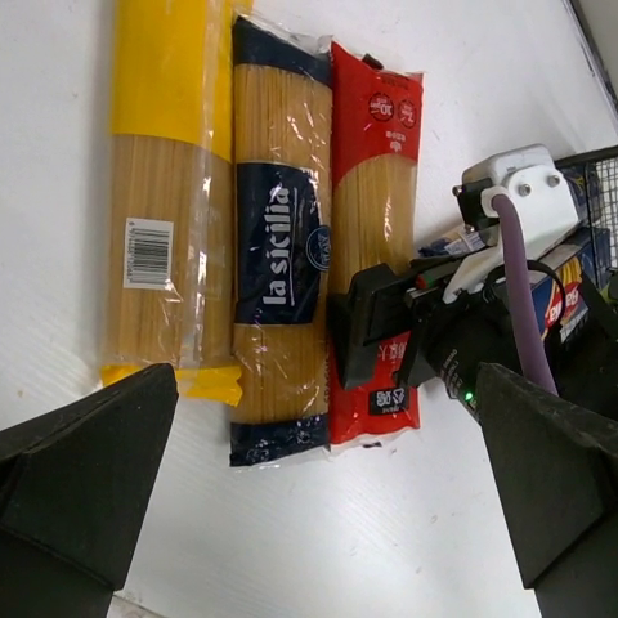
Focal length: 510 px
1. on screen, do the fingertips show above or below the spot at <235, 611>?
In the shot, the fingertips are above the spot at <235, 611>.
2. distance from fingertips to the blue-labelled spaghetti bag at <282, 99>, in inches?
9 in from the fingertips.
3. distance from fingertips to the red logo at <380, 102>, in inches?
11 in from the fingertips.
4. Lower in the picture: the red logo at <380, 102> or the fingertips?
In the picture, the fingertips appear lower than the red logo at <380, 102>.
